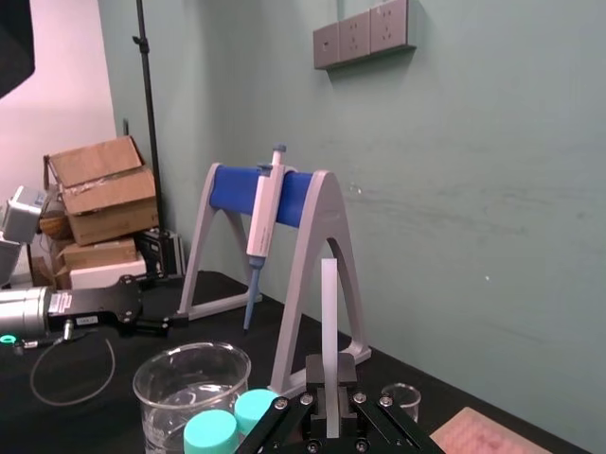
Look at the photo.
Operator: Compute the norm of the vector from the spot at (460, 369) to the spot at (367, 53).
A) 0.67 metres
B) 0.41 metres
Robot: A) 0.67 metres
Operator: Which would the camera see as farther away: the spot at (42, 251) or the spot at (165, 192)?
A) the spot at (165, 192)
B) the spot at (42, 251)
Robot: B) the spot at (42, 251)
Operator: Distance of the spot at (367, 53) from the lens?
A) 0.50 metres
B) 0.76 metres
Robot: B) 0.76 metres
